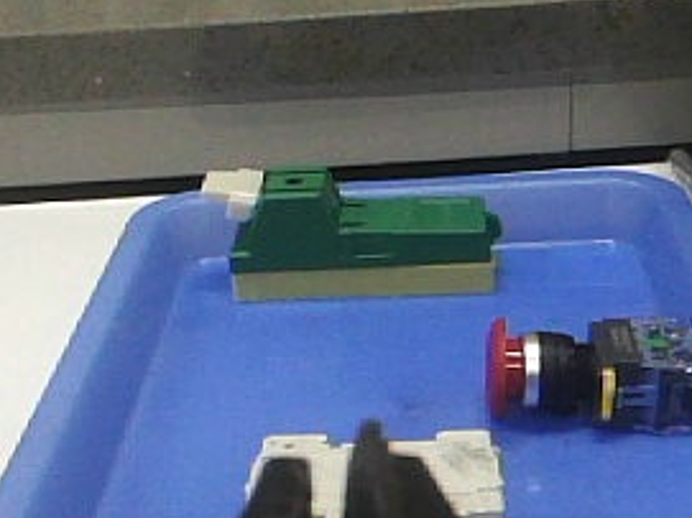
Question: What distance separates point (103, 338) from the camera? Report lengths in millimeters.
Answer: Approximately 491 mm.

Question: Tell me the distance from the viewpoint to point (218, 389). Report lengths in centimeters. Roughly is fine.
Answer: Depth: 50 cm.

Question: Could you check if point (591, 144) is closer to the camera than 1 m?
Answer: yes

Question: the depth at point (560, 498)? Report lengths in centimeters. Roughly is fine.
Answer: The camera is 42 cm from point (560, 498).

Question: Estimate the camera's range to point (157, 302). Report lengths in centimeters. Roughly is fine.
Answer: Close to 55 cm.

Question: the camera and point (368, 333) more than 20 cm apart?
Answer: yes

